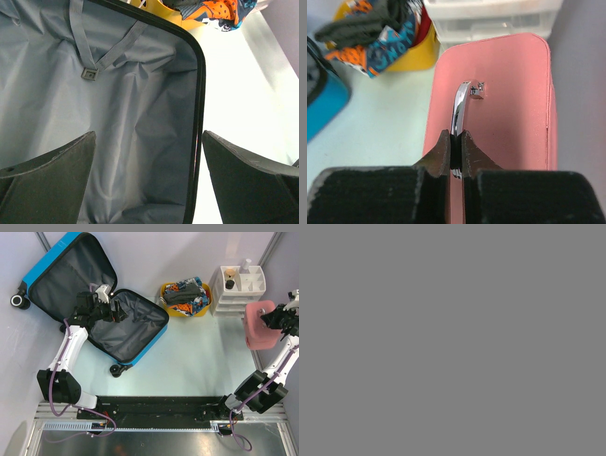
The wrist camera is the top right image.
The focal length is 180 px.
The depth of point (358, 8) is 520 millimetres.
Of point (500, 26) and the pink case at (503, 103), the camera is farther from point (500, 26).
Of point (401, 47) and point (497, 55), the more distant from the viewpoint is point (401, 47).
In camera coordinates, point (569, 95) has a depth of 411 millimetres.
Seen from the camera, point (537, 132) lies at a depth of 153 millimetres.
